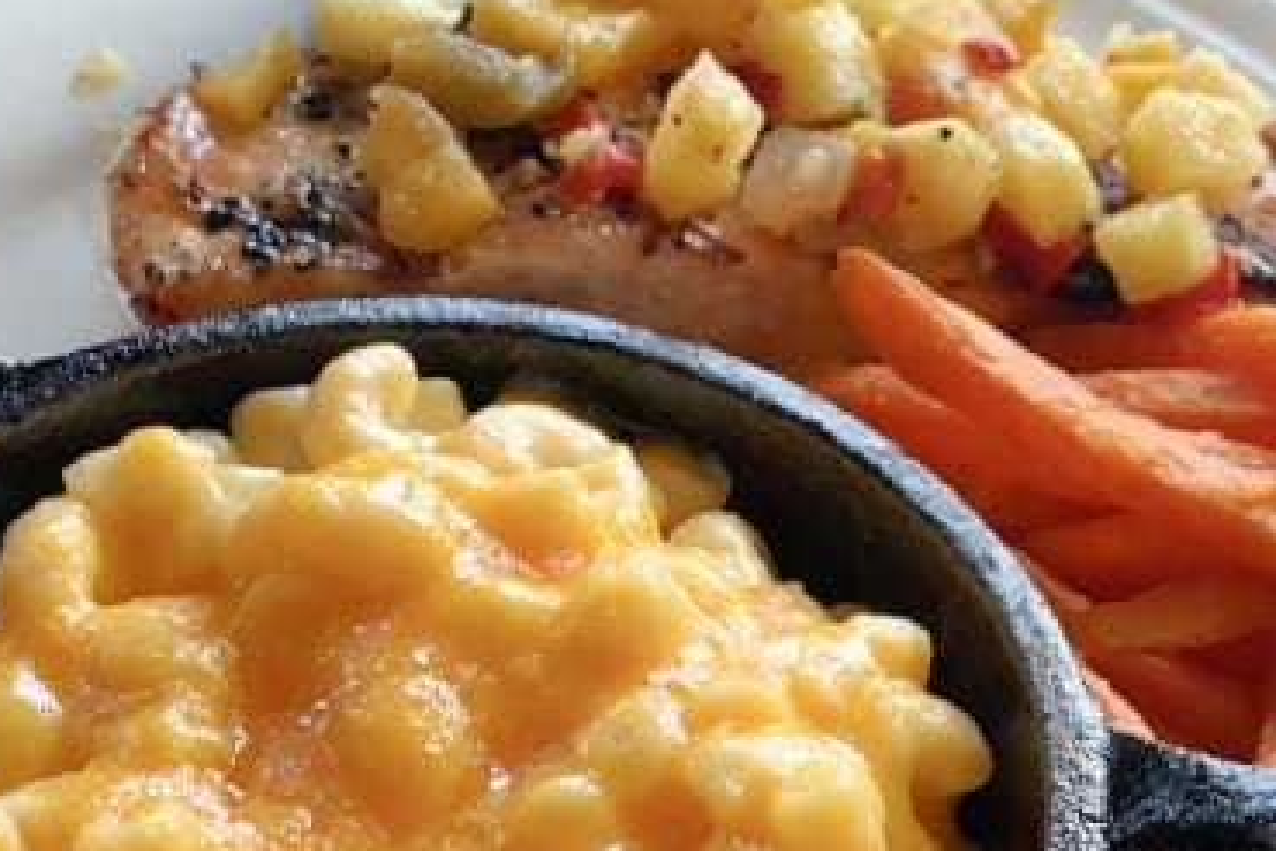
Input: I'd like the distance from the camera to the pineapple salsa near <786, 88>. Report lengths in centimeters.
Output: 45.0
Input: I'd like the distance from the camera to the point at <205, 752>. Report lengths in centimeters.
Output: 34.8
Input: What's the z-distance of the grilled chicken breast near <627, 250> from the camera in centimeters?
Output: 44.7
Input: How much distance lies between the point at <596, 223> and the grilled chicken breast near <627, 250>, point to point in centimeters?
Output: 0.5
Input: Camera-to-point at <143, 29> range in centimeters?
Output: 48.9
